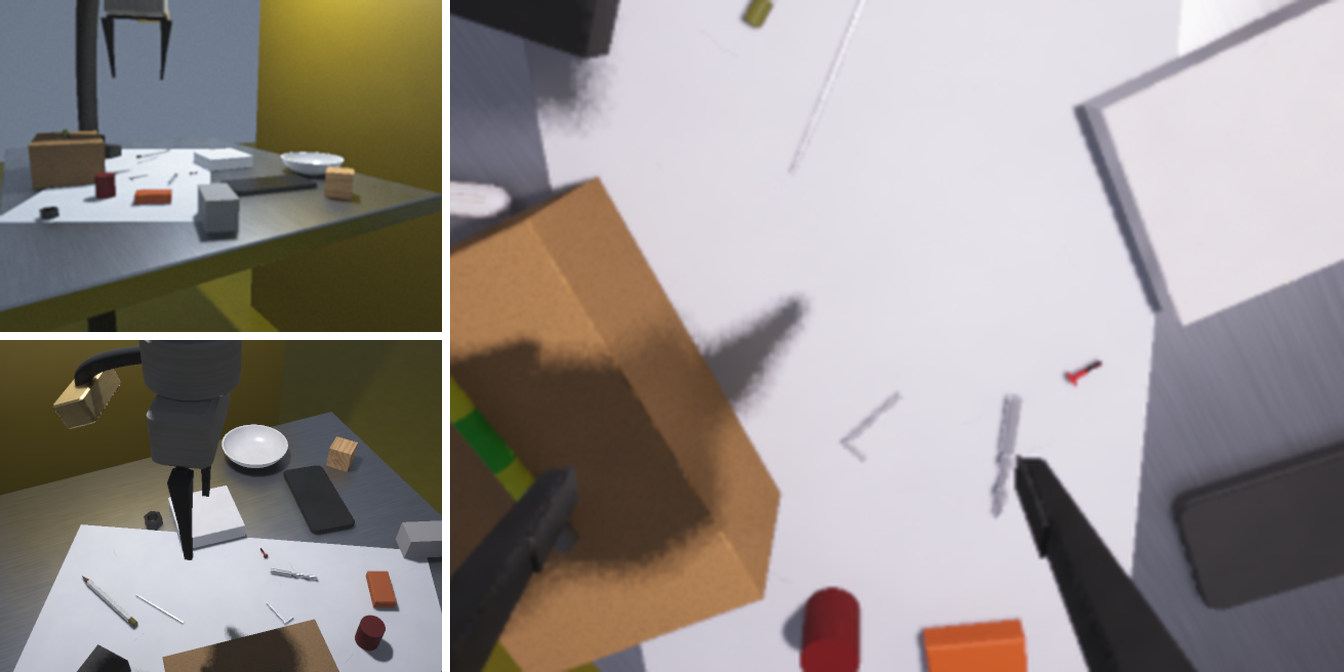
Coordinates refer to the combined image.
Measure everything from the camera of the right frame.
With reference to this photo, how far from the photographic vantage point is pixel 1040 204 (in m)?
0.302

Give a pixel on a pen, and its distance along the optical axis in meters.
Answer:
(470, 426), 0.246 meters

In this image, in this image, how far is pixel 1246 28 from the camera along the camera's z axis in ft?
0.886

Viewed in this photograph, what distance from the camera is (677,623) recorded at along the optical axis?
0.972 feet

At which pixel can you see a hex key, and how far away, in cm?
(866, 426), 33.8 cm

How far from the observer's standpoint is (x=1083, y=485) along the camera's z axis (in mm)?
361

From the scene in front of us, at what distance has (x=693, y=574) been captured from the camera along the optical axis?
286mm

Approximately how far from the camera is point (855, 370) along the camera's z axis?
0.330m

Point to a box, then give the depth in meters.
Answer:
(555, 395), 0.251 meters
